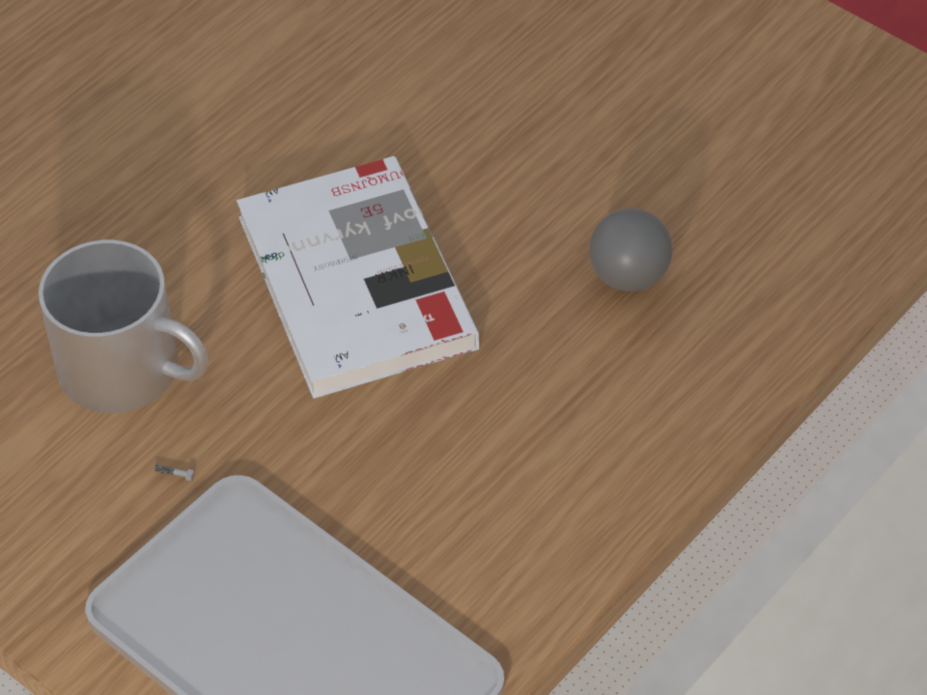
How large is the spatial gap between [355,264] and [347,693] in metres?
0.358

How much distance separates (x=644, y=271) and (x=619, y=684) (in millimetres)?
999

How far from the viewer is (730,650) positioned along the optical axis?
113.3 centimetres

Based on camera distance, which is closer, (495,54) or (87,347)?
(87,347)

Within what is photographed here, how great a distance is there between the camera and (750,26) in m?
2.088

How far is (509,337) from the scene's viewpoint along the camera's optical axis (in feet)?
6.214

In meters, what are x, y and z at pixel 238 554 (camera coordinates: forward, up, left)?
(1.776, -0.143, 0.155)

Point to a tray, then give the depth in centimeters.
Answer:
(275, 610), 174.7 centimeters

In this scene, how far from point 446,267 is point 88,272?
10.35 inches

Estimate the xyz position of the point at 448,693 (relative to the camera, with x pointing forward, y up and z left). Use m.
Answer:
(1.704, -0.229, 0.010)

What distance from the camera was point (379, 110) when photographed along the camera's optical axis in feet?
6.690

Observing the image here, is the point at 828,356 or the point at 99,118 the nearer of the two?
the point at 828,356

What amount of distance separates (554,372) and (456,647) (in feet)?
0.804

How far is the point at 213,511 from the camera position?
1799 millimetres

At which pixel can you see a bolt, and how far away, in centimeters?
(176,472), 181.7 centimeters

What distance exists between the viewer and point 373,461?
1.826 meters

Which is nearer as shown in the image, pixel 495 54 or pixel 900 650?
pixel 900 650

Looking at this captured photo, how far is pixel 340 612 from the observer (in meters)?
1.745

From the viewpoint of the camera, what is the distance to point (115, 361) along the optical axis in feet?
5.947
